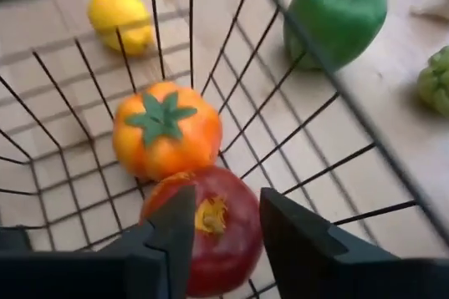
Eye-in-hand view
(1) With y measured upward from the image's bottom edge, which of the red apple at (211, 236) or the orange tomato at (165, 135) comes first when sorting by y ascending?
Solution: The red apple
(2) Counting pixel rows from the top of the image, which of the orange tomato at (165, 135) or the red apple at (211, 236) has the higher row index?
Solution: The red apple
